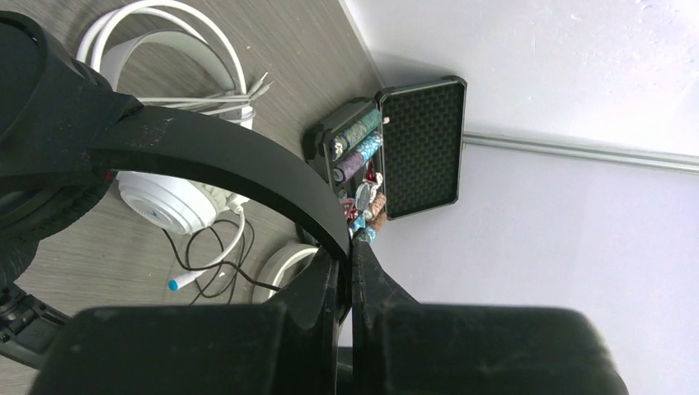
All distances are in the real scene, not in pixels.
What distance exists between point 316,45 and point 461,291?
26.43 inches

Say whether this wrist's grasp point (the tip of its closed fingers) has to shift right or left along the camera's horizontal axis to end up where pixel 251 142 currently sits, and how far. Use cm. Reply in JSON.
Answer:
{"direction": "left", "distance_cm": 2.6}

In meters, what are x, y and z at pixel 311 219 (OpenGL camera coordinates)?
(-0.011, -0.006, -0.104)

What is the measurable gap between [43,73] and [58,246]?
30.6cm

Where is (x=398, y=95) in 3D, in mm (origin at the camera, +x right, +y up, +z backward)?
(105, 222, -760)

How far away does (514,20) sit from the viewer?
1.975 ft

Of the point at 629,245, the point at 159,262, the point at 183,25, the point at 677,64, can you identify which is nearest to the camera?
the point at 183,25

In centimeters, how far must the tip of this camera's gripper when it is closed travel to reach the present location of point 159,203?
24.2

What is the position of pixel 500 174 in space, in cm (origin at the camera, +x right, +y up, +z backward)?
(40.9, 6.8, -96.1)

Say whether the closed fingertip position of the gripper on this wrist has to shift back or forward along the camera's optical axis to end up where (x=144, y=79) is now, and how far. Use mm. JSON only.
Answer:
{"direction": "forward", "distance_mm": 216}

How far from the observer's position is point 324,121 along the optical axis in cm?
64.9

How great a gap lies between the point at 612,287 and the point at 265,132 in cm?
82.1

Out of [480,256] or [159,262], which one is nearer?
[159,262]

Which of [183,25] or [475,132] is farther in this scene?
[475,132]

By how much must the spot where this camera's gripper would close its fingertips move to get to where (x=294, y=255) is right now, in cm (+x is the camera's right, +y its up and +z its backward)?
(-8.9, -7.5, -44.6)

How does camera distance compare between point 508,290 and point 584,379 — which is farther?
point 508,290

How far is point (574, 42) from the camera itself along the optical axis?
1.999ft

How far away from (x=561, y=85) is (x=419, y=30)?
31.2cm

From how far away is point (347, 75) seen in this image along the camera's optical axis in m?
0.715

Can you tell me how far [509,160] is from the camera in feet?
3.169

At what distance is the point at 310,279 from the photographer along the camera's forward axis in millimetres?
93

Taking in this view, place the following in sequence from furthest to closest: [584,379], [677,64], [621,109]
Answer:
1. [621,109]
2. [677,64]
3. [584,379]

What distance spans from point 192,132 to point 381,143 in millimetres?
688

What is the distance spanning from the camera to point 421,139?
0.833 metres

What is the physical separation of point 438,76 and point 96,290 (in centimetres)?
74.4

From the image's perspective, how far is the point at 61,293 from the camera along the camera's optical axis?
0.337 metres

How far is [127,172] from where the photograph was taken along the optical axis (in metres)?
0.319
